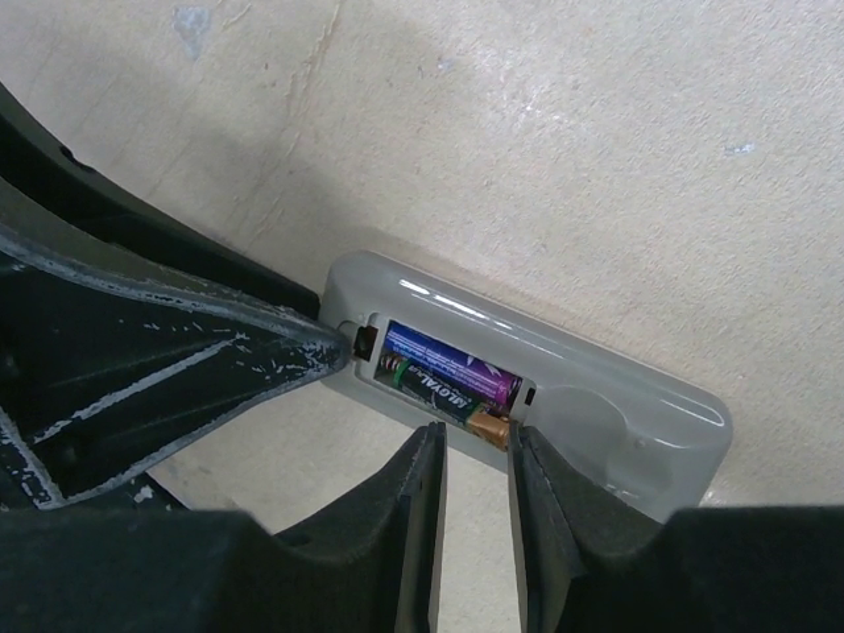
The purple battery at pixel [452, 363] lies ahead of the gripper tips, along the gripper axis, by 1.1 in.
